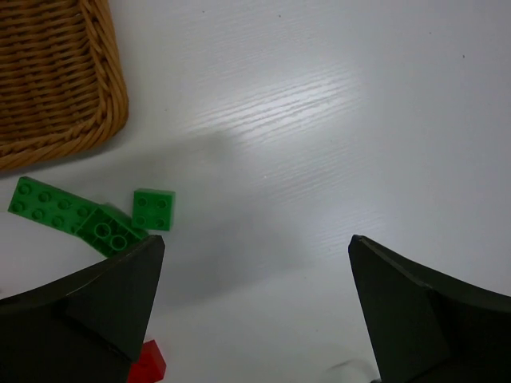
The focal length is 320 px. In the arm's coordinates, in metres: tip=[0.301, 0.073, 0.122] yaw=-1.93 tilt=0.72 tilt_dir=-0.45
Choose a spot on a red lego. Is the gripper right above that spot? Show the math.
Red lego: at (148, 370)
Spot straight below the gripper: (244, 198)
Offset right in the picture ≈ -0.089 m
Offset up in the picture ≈ -0.154 m
Picture right, in the arm's axes = (cos(yaw), sin(yaw)) = (cos(-1.93), sin(-1.93)) = (-0.352, -0.936)
Picture up, in the arm's axes = (-sin(yaw), cos(yaw)) = (0.936, -0.352)
Move = offset right * picture right + offset up * picture up = -0.089 * (-0.352, -0.936) + (-0.154) * (0.936, -0.352) = (-0.113, 0.138) m
Goal = tip + move = (0.301, 0.073) + (-0.113, 0.138) = (0.188, 0.211) m
Length of the move = sqrt((-0.113)^2 + 0.138^2) = 0.178 m
Lined up (within 0.02 m)? 0.178 >= 0.02, so no
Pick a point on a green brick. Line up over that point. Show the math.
Green brick: at (153, 205)
Spot straight below the gripper: (244, 198)
Offset right in the picture ≈ -0.075 m
Offset up in the picture ≈ -0.002 m
Picture right, in the arm's axes = (cos(yaw), sin(yaw)) = (cos(-1.93), sin(-1.93)) = (-0.352, -0.936)
Picture up, in the arm's axes = (-sin(yaw), cos(yaw)) = (0.936, -0.352)
Move = offset right * picture right + offset up * picture up = -0.075 * (-0.352, -0.936) + (-0.002) * (0.936, -0.352) = (0.025, 0.071) m
Goal = tip + move = (0.301, 0.073) + (0.025, 0.071) = (0.326, 0.144) m
Length of the move = sqrt(0.025^2 + 0.071^2) = 0.075 m
Lined up before moving (within 0.02 m)? 0.075 >= 0.02, so no
